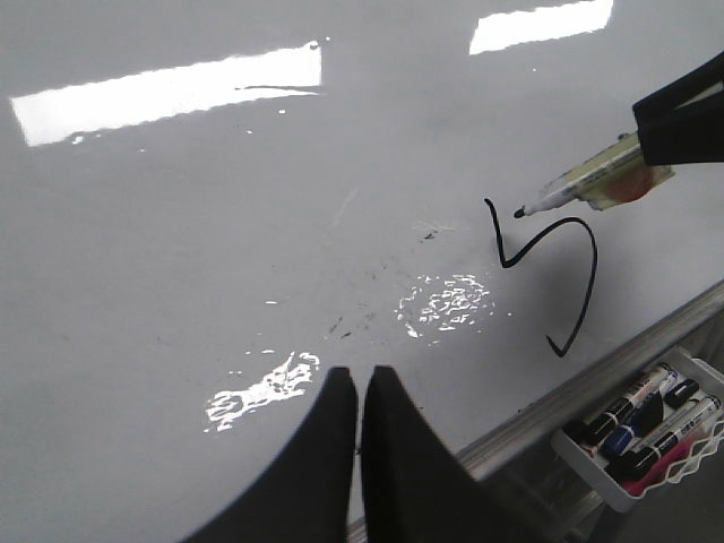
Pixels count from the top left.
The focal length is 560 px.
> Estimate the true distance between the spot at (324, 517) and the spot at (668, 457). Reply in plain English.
Measured in 3D, the distance from the spot at (324, 517) to the spot at (668, 457) is 0.530 m.
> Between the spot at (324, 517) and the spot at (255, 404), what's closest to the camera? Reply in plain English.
Comparing the spot at (324, 517) with the spot at (255, 404), the nearer to the camera is the spot at (324, 517).
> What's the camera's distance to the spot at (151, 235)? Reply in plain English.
From where the picture was taken, the spot at (151, 235) is about 0.255 m away.
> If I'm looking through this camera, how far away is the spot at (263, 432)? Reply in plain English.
The camera sees the spot at (263, 432) at a depth of 0.259 m.
